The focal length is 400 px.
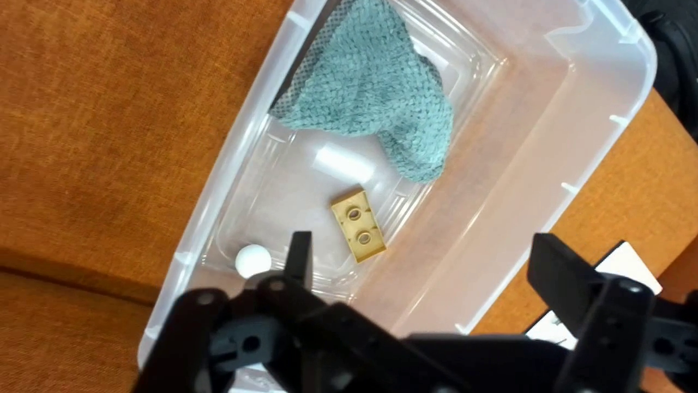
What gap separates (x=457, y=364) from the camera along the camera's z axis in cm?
8.7

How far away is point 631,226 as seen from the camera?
2.093 feet

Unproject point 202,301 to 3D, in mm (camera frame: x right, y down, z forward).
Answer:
(-38, 27, 105)

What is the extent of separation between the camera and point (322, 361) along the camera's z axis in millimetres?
96

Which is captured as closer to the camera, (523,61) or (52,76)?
(52,76)

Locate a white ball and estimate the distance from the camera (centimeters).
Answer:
(253, 261), 41.8 centimeters

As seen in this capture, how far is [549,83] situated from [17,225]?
496mm

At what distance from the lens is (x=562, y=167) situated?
35.3 centimetres

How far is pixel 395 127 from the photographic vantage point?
0.346m

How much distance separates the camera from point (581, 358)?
7.8 cm

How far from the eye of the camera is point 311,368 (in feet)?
0.317

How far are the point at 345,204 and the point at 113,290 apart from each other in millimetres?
254

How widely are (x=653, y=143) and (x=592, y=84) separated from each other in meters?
0.315

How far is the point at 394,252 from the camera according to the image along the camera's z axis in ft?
1.518

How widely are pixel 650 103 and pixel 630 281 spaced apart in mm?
548

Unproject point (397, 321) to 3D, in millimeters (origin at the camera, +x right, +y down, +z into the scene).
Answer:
(53, 134, 437)

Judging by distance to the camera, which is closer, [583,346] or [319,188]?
[583,346]
